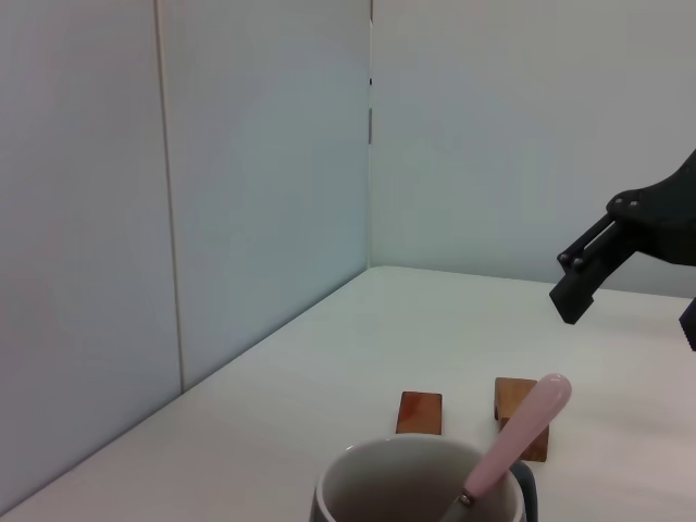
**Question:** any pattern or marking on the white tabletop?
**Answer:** No, it looks plain, with no obvious pattern or markings.

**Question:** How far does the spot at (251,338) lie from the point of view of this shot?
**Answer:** 0.616 metres

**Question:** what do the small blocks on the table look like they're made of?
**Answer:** They look like they're made of wood.

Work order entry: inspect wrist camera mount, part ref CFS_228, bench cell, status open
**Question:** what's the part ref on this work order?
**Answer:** CFS_228

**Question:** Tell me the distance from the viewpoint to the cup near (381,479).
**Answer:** 0.281 metres

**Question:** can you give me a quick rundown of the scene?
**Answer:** A white table sits against pale grey-white wall panels, with a light-coloured cup at the bottom of the view holding a utensil with a pink handle. Two small brown blocks are on the table behind it. Dark gripper parts come in from the right edge.

